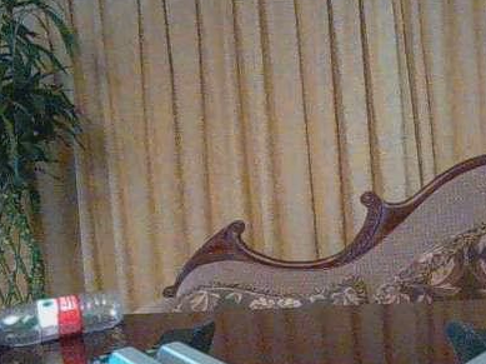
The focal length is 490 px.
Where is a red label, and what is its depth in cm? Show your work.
Location: (70, 323)
Opposite edges: (69, 295), (69, 334)
Size in the image = 334 - 295 = 39 px
Physical size ≈ 5.8 cm
Depth = focal length * physical size / size in the image = 490 * 5.8 / 39 = 72.9 cm
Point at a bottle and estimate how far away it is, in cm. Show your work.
Location: (40, 320)
Opposite edges: (38, 300), (47, 340)
Size in the image = sqrt((47 - 38)^2 + (340 - 300)^2) = 41 px
Physical size ≈ 6.1 cm
Depth = focal length * physical size / size in the image = 490 * 6.1 / 41 = 72.9 cm
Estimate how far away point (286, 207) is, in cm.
254.1
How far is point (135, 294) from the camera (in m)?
2.71
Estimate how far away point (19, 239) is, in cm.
211.5
